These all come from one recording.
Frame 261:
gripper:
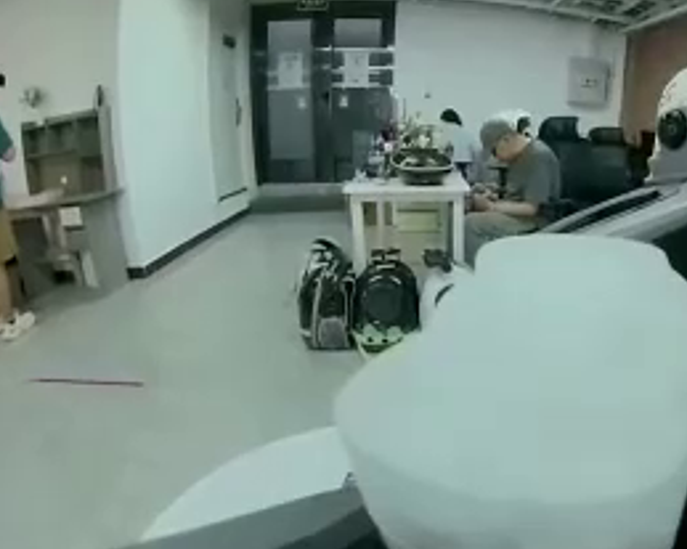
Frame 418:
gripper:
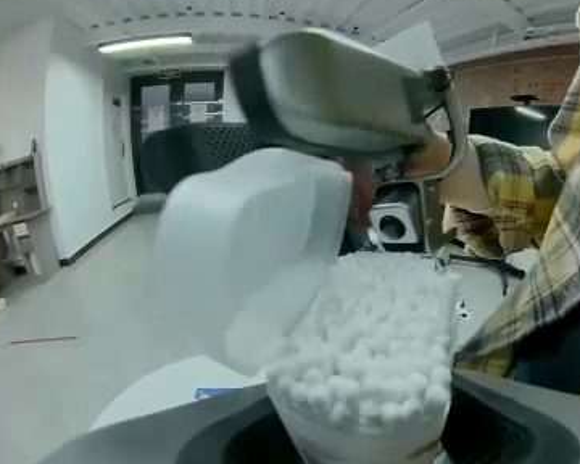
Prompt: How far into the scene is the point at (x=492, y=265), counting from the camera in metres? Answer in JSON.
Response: {"value_m": 2.13}

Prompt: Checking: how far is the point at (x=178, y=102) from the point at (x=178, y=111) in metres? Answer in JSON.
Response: {"value_m": 0.19}

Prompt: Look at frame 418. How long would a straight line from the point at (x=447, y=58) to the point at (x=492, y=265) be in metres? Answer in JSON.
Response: {"value_m": 3.03}

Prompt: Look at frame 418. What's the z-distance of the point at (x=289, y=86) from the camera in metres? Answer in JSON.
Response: {"value_m": 0.10}

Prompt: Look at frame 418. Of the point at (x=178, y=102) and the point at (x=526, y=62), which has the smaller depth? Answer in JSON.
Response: {"value": "point at (x=526, y=62)"}

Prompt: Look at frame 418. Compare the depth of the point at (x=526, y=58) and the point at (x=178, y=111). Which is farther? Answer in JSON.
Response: {"value": "point at (x=178, y=111)"}

